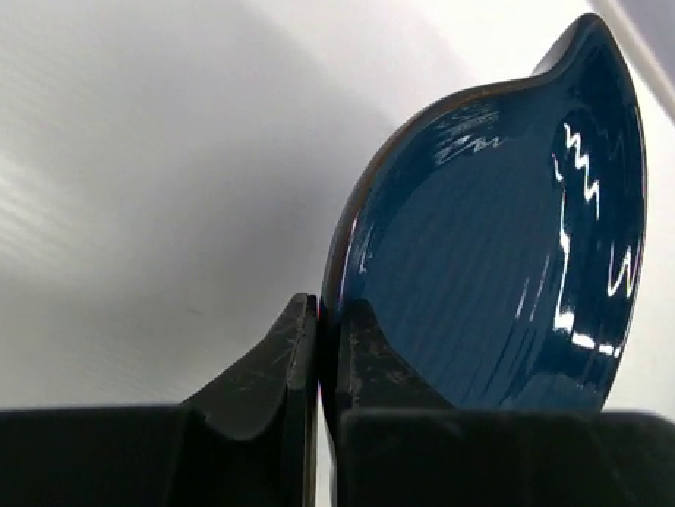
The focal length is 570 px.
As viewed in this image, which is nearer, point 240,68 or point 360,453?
point 360,453

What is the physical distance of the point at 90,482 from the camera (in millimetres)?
32

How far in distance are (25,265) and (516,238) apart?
0.170m

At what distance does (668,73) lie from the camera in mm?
495

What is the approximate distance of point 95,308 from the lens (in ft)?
0.721

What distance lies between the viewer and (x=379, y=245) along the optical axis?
5.78 inches

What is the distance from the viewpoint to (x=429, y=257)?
0.521 ft

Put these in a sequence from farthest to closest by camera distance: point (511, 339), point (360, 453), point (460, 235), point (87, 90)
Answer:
point (87, 90) > point (511, 339) > point (460, 235) > point (360, 453)

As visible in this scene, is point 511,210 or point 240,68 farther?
point 240,68

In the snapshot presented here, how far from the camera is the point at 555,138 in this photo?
179mm

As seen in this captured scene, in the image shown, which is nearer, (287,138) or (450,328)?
(450,328)

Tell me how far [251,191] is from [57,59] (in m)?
0.090

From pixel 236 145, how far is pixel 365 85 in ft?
0.264

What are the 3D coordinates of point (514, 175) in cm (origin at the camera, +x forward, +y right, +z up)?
(17.2, 5.4, 2.4)

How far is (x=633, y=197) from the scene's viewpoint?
0.200 m

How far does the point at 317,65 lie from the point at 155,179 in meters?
0.097

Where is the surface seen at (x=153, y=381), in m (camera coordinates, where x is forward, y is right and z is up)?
(0.232, -0.074, -0.051)

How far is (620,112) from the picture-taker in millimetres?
188

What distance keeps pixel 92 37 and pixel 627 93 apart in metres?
0.195

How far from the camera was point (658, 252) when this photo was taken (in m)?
0.480

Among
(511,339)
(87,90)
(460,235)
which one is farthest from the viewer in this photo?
(87,90)

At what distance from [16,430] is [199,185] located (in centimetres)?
21.6

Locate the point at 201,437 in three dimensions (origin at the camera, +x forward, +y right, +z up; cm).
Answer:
(4.1, -1.0, -1.3)
